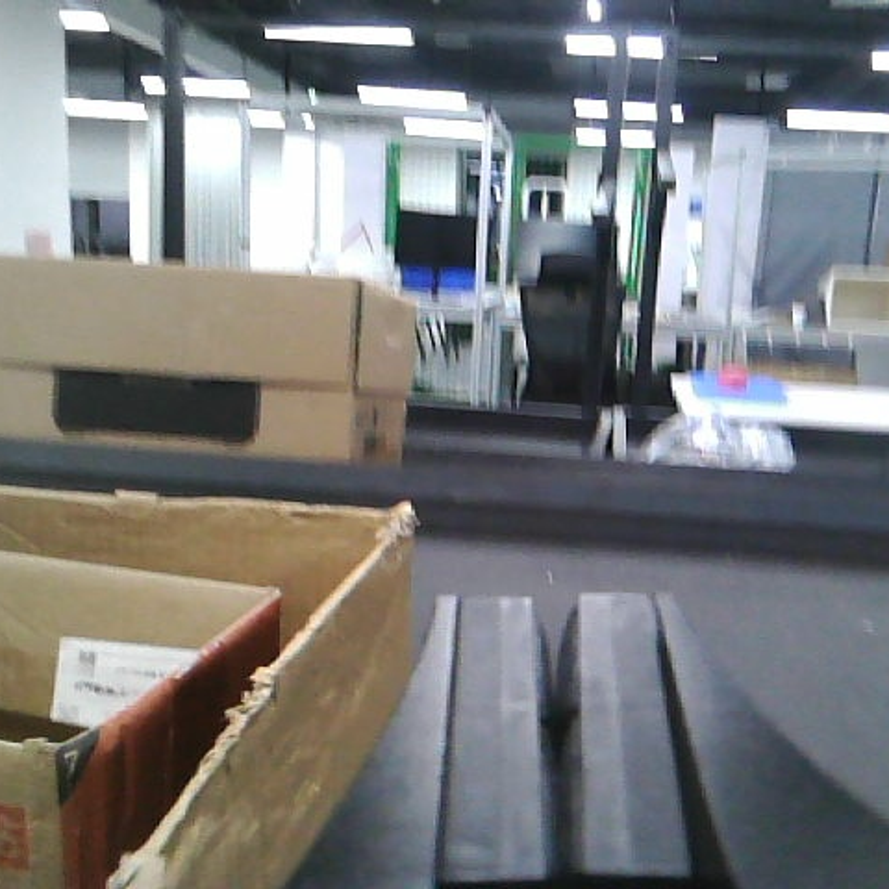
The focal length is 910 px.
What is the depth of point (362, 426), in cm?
118.3
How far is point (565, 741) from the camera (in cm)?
8.5
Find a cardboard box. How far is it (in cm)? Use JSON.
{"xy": [15, 402], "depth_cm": 113.1}
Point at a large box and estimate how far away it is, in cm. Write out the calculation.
Position in the image: (237, 362)
Edges: (181, 445), (194, 270)
Span in pixels = √((194 - 181)² + (445 - 270)²) = 175 px
Real span ≈ 22.1 cm
Depth = focal length × real span / span in pixels = 910 × 22.1 / 175 = 114.9 cm
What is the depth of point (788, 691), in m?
0.750
